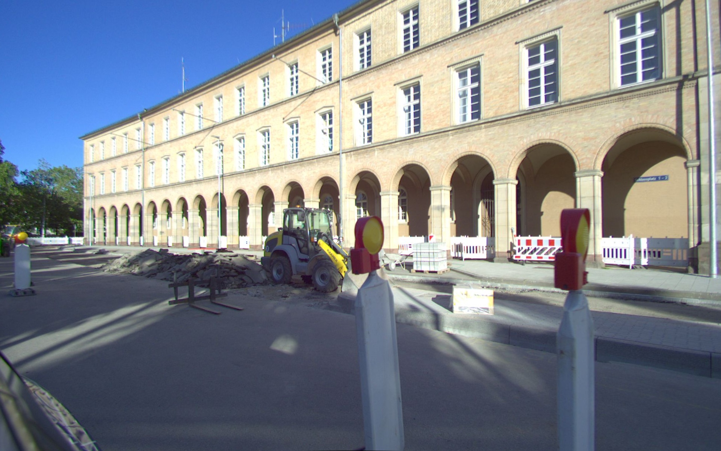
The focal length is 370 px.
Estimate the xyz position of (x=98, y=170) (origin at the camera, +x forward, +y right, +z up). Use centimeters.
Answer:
(4615, -3154, 639)

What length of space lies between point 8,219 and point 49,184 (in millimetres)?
8317

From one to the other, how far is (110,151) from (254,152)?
89.8 ft

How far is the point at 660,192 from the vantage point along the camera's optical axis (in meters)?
14.4

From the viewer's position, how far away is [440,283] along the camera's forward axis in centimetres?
1241

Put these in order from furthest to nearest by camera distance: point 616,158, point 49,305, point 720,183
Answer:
point 616,158 → point 720,183 → point 49,305

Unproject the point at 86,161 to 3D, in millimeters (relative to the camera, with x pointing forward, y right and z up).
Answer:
(48337, -34648, 7828)

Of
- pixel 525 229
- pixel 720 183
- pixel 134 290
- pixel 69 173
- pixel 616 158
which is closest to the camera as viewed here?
pixel 134 290

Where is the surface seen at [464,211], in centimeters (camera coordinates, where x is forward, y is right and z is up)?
(2001, 584, 68)

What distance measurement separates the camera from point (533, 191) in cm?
1765

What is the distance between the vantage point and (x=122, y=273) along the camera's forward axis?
14.0 m

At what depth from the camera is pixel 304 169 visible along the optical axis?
78.5 feet

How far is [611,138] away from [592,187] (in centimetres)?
168

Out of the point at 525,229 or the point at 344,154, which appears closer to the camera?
the point at 525,229

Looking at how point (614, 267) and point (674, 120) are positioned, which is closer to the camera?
point (674, 120)

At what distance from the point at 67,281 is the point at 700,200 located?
19.9 metres

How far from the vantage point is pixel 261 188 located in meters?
27.1

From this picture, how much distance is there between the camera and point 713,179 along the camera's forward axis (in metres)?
11.1

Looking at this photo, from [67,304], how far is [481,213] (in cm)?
1755

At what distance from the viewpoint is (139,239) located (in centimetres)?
4154

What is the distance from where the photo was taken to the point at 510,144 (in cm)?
1529

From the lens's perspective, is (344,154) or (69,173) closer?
(344,154)

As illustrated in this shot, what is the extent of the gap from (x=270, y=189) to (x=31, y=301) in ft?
60.3
